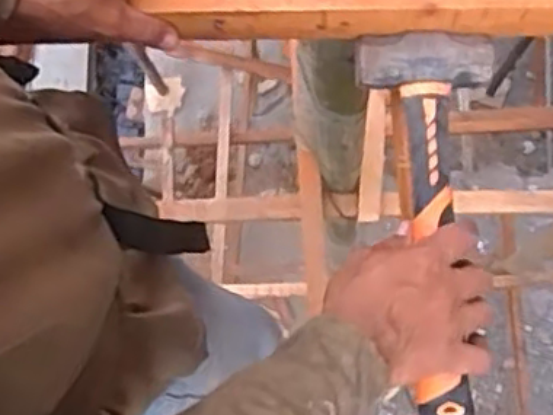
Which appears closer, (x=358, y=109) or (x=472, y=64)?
(x=472, y=64)

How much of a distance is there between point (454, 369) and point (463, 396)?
0.076ft

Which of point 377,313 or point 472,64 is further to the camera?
point 472,64

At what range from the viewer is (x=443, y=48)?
0.62 metres

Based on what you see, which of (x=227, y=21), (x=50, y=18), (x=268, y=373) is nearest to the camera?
(x=268, y=373)

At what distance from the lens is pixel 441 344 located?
57.7 cm

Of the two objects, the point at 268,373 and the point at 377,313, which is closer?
the point at 268,373

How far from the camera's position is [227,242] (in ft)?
5.30

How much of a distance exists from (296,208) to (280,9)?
1.01 metres

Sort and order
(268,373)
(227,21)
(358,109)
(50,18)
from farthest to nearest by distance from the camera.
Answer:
(358,109) → (227,21) → (50,18) → (268,373)

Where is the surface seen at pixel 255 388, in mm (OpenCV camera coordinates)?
(-12, 102, 486)

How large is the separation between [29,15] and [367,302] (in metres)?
0.29

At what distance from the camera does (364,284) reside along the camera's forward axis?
569mm

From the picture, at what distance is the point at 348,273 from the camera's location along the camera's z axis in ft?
1.90

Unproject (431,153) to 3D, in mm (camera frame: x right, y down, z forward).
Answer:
(117, -41, 627)

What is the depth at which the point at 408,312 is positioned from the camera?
0.56 meters

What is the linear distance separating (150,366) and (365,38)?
289 mm

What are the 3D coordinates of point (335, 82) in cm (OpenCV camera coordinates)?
(7.2, -15.3, 101.7)

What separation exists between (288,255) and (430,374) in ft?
3.31

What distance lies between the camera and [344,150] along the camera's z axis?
4.189ft

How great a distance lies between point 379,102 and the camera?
4.698ft

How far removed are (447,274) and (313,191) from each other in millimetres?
987

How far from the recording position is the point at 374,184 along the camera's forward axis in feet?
4.91
